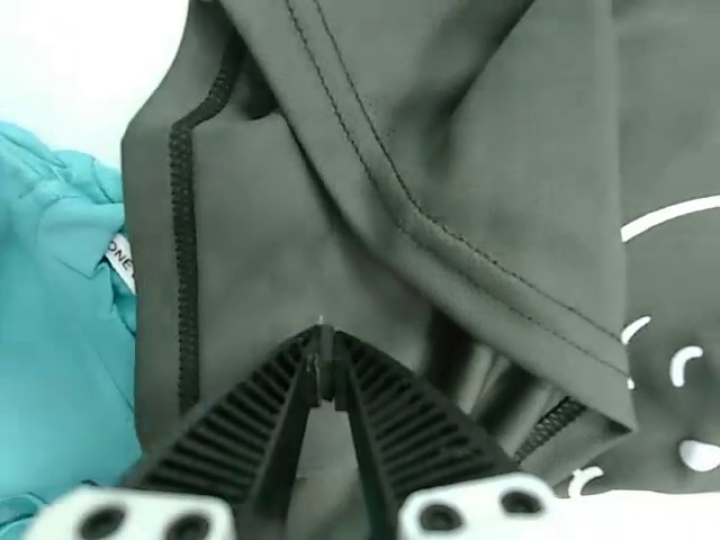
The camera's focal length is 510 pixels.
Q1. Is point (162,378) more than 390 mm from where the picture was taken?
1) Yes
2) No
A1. 2

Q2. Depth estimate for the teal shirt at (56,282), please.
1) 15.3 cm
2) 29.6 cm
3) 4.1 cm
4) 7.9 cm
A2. 1

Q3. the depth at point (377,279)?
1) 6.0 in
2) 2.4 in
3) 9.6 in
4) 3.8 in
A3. 1

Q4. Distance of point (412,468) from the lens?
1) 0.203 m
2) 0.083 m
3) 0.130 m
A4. 2

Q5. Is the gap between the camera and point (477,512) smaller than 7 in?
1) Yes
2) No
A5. 1

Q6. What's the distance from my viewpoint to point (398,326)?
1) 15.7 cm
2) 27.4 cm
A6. 1

